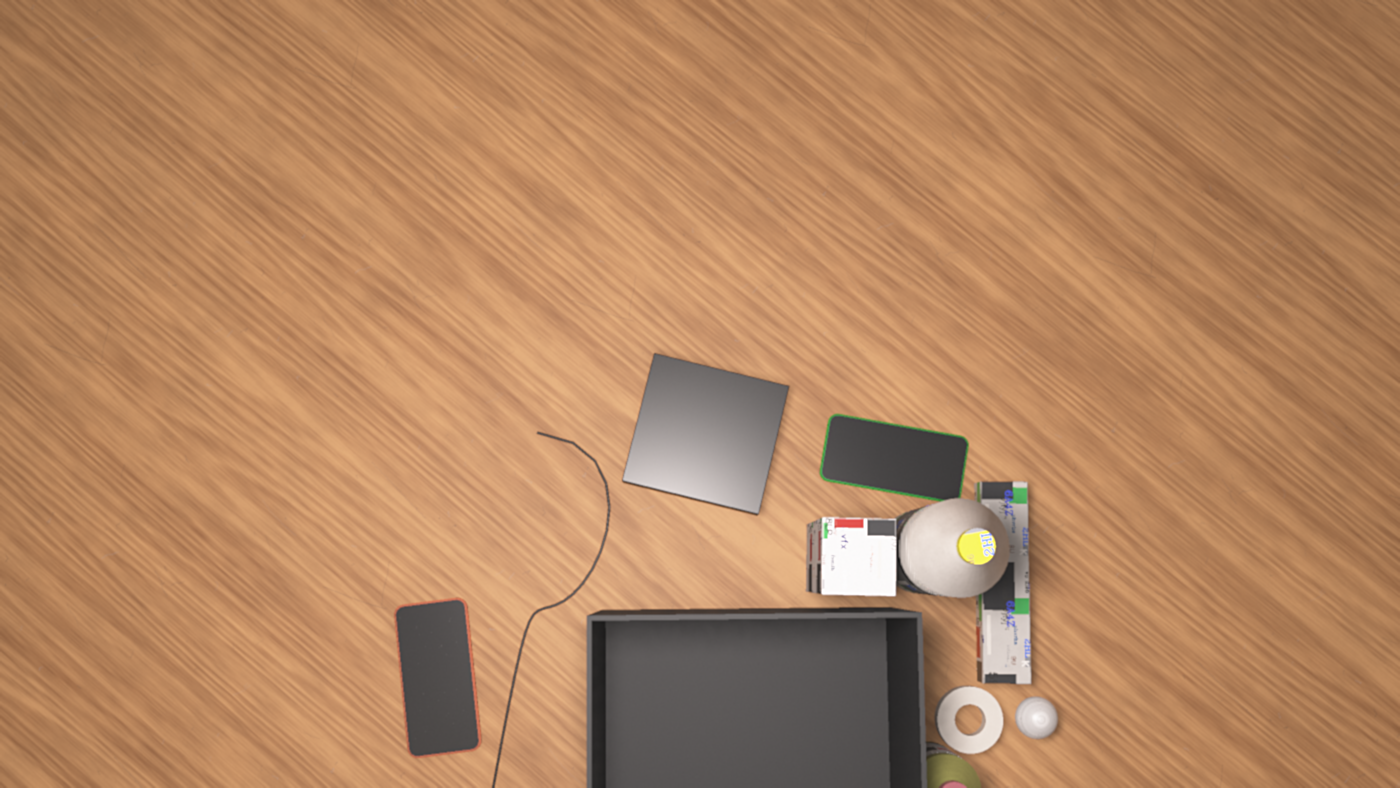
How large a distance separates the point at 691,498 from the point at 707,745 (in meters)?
0.254

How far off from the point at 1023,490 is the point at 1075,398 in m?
0.125

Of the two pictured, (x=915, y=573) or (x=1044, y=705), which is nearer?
(x=915, y=573)

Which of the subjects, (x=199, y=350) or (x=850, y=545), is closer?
(x=850, y=545)

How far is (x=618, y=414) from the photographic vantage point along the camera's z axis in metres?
1.555

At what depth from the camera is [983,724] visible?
150.8 cm

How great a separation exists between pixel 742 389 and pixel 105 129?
746mm

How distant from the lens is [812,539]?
1462 millimetres

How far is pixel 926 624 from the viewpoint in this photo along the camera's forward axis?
1530 mm

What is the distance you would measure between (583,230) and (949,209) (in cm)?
39.5

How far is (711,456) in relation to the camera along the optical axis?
1.510 m

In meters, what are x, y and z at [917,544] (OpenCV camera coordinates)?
(0.193, 0.133, 1.301)

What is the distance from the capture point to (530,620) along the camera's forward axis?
1.526 m

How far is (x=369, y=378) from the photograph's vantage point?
1558mm

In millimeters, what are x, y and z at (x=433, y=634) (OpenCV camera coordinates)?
(-275, 249, 1518)

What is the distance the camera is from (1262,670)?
152.7 centimetres

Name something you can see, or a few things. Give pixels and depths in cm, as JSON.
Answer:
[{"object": "ball", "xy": [1036, 717], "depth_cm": 147.8}]
